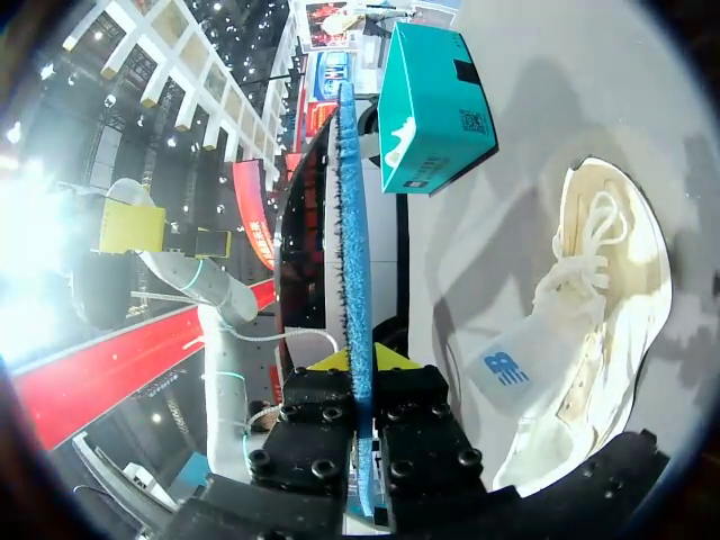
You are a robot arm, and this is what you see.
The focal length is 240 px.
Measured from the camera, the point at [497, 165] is 31.7 centimetres away.
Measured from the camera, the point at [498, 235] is 33.5 centimetres away.
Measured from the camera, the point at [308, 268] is 270.6 centimetres away.
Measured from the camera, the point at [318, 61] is 551.7 centimetres away.
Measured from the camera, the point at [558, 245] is 14.2 centimetres away.
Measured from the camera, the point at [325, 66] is 544.6 centimetres away.
